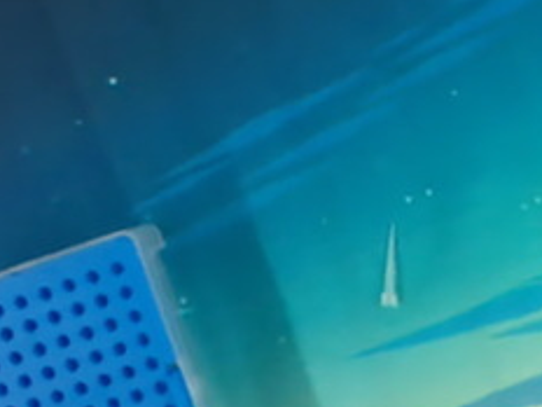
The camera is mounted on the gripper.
Input: Along the viewing direction, how far away is point (134,288)?
A: 15 in
B: 5 in
C: 9 in
D: 25 in
Output: A
Input: What distance is there between point (134,288) and point (202,164)?
A: 2 in
B: 1 in
Output: A
Input: Depth to point (47,232), please.
A: 17 in
B: 26 in
Output: A
Input: What distance separates point (202,164) from the camera?
A: 16 in
B: 8 in
Output: A
Input: Could you estimate how far point (337,31) is from the camera?
A: 25 in
B: 16 in
Output: B
Input: If I'm looking through this camera, how far away is point (17,330)?
A: 15 in
B: 7 in
C: 3 in
Output: A
Input: What's the depth to point (279,216)?
A: 3 in
B: 16 in
C: 35 in
D: 7 in
Output: B
